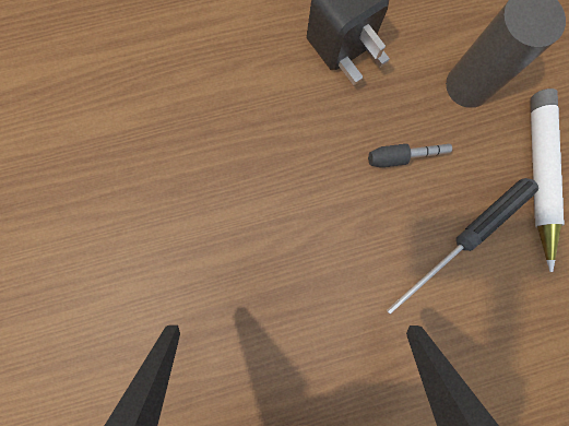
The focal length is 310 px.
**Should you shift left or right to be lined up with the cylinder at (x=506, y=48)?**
right

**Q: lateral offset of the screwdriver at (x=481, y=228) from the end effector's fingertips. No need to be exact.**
right: 12 cm

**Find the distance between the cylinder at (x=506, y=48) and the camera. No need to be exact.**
around 17 cm

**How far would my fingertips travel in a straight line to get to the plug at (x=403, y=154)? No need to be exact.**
around 13 cm

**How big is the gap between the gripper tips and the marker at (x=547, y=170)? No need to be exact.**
around 19 cm

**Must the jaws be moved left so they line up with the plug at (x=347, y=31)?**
no

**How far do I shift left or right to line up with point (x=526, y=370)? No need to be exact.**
right: 15 cm

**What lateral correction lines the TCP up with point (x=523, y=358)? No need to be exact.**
right: 15 cm

